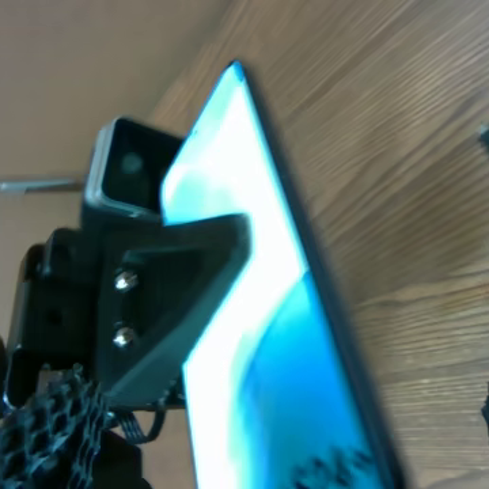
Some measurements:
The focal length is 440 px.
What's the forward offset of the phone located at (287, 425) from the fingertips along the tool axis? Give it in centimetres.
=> The phone located at (287, 425) is 0.9 cm ahead.
